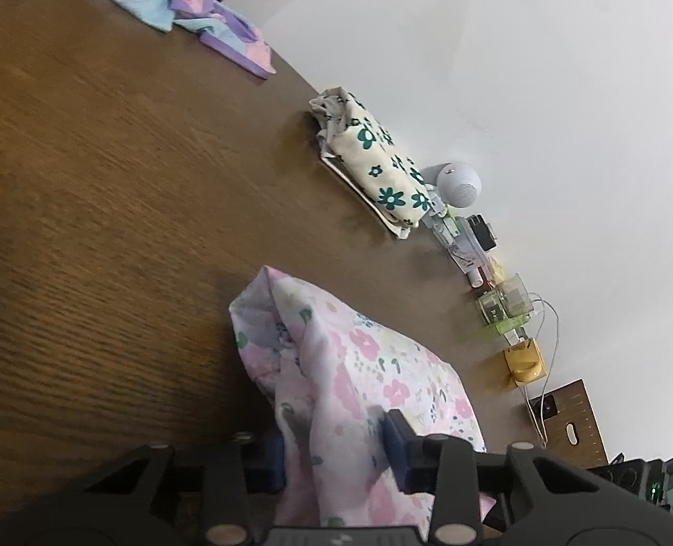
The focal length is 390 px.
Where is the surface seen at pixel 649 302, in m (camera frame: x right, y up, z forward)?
(1.228, -0.064, 1.175)

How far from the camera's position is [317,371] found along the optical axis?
13.2 cm

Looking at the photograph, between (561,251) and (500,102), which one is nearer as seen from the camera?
(500,102)

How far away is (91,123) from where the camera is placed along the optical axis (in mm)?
153

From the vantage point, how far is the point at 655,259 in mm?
975

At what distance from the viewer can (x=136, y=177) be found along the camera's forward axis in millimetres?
164

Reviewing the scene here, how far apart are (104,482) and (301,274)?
0.188 m

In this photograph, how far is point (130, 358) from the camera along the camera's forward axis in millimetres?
121

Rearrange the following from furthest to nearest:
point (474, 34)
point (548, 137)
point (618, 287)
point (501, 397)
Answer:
1. point (618, 287)
2. point (548, 137)
3. point (501, 397)
4. point (474, 34)

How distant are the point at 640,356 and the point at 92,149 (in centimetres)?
169.3

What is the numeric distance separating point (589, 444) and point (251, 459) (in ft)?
4.953

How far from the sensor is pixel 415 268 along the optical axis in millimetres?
492

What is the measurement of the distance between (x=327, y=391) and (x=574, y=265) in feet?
3.549

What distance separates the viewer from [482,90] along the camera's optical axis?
1.936ft

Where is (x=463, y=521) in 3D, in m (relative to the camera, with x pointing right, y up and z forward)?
(0.024, -0.045, 0.059)

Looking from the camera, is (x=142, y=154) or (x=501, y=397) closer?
(x=142, y=154)

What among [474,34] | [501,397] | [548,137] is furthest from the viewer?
[548,137]

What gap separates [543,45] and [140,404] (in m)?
0.730

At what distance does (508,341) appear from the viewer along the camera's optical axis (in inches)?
37.64

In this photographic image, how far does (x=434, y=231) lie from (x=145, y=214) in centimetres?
64.3

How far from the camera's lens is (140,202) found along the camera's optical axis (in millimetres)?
160

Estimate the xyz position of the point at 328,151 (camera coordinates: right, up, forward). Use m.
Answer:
(-0.008, 0.126, 0.390)

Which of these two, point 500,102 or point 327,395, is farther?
point 500,102
